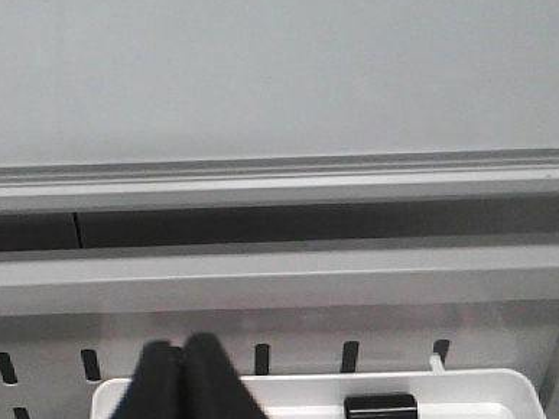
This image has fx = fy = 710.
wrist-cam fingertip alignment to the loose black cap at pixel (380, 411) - right 9 cm, down 14 cm
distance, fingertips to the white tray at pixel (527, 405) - 26 cm
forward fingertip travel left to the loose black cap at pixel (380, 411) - 17 cm
